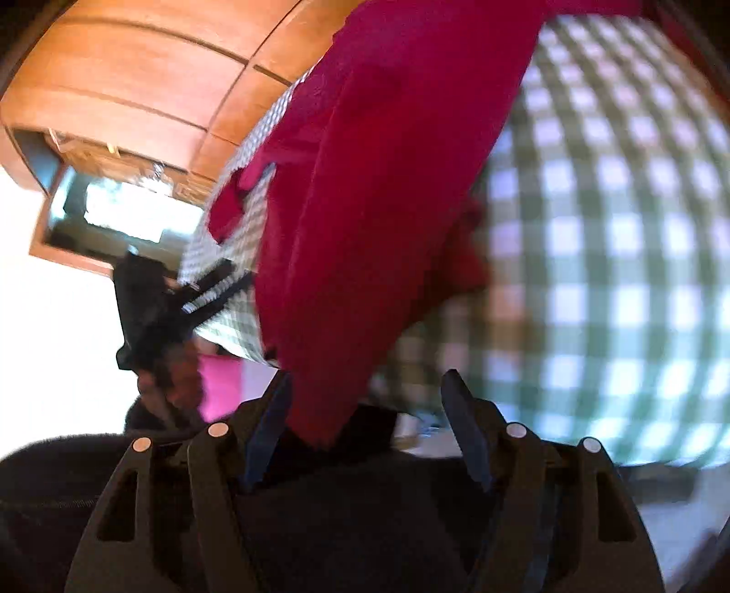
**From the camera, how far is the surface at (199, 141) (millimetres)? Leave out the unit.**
792

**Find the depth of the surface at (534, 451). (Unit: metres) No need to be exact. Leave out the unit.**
0.08

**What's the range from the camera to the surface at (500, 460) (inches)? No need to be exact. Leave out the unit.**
3

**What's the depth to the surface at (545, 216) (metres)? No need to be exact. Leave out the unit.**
0.13

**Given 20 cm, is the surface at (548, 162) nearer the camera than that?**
yes

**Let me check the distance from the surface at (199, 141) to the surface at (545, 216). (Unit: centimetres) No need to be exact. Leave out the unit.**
114

